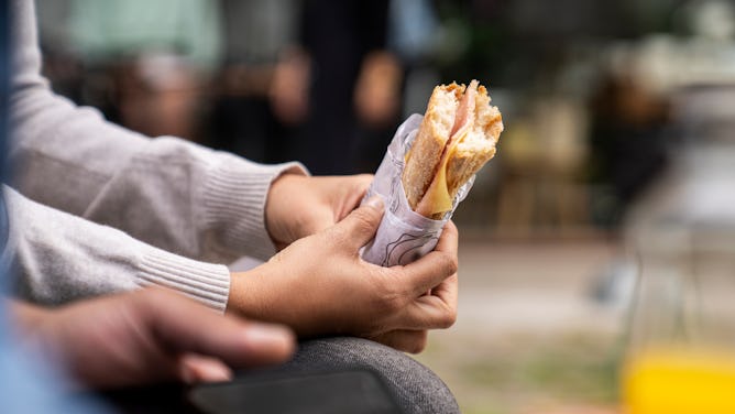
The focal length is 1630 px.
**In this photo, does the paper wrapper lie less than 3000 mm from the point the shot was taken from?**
Yes

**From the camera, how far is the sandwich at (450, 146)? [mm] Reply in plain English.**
Roughly 1076 mm from the viewpoint.

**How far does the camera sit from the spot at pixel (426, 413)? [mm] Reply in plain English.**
It's 1033 mm away.

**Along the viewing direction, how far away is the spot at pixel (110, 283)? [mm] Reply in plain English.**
It's 1060 mm away.

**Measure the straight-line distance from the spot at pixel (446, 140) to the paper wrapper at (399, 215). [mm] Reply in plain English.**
Just about 67 mm.

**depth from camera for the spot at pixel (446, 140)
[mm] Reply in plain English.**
It's roughly 1076 mm from the lens.

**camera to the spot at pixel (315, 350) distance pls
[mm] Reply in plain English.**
Estimated at 1057 mm.

